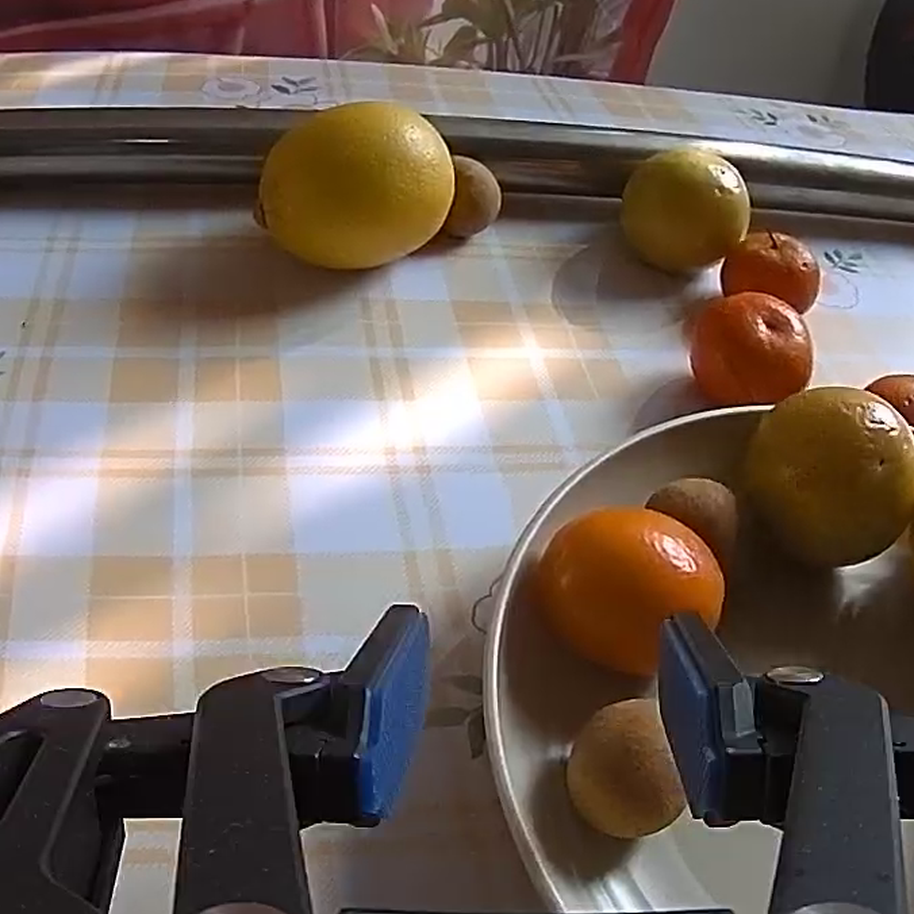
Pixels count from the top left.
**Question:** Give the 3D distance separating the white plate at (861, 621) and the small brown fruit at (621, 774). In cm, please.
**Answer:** It's about 9.2 cm.

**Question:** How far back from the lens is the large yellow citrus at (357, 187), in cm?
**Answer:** The depth is 29.9 cm.

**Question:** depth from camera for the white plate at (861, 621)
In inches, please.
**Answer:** About 9.4 in from the camera.

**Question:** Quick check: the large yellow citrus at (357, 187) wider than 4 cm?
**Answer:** Yes

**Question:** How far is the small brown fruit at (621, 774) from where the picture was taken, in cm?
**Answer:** It's roughly 17.7 cm from the lens.

